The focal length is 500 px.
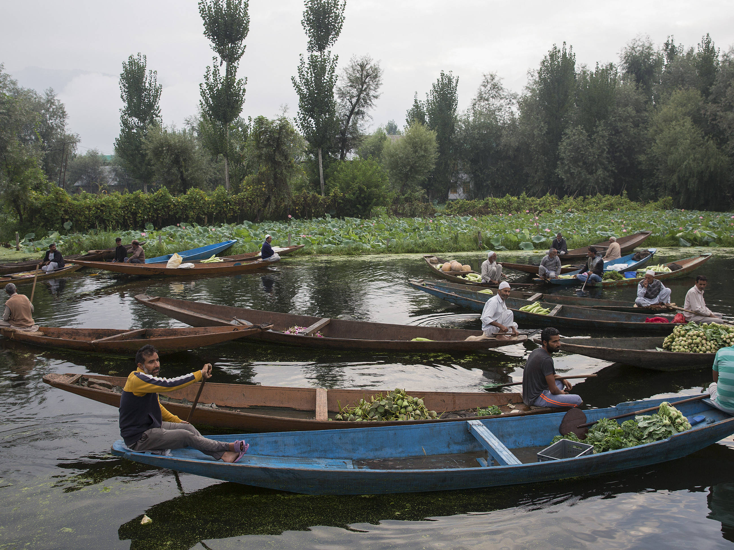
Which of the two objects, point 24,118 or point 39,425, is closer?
point 39,425

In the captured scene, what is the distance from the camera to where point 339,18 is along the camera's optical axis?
3097 centimetres

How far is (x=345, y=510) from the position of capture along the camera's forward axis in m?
4.33

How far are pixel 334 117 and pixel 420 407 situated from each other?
95.4 feet

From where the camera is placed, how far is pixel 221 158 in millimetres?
36989

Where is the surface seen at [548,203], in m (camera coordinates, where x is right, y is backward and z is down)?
(13.13, -36.28, -5.18)

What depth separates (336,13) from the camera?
31.0 meters

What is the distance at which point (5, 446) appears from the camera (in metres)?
5.52

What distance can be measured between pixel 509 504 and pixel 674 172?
3761 cm

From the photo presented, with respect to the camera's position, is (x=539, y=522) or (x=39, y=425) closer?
(x=539, y=522)

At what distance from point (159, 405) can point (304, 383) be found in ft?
9.63

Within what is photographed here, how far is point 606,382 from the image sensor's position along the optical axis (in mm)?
7125

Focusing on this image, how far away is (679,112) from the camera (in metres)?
35.1

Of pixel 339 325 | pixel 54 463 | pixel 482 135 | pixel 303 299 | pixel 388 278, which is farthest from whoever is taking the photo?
pixel 482 135

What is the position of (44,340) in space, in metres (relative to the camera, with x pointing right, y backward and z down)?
(-5.39, -8.30, 1.10)

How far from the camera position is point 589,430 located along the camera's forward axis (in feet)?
16.0

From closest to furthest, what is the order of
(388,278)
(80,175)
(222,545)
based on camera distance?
(222,545) < (388,278) < (80,175)

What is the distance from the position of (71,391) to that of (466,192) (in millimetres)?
47290

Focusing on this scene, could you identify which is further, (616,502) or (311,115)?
(311,115)

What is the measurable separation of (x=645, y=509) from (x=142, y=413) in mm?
4455

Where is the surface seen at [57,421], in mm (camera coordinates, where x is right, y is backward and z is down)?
(-3815, -6123, 1807)

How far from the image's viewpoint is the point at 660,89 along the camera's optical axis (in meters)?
41.7

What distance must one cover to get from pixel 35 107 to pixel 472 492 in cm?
5039
